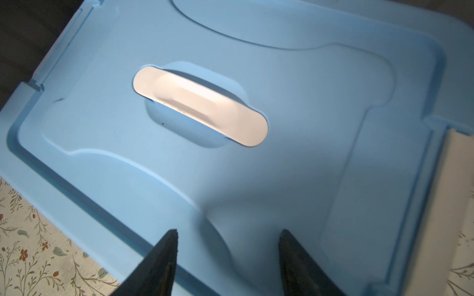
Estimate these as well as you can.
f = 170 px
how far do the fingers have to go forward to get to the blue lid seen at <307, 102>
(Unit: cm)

4.9 centimetres

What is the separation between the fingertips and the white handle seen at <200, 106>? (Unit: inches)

3.3 inches

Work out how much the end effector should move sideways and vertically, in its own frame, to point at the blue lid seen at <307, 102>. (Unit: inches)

right by 2.2 inches, up by 2.4 inches

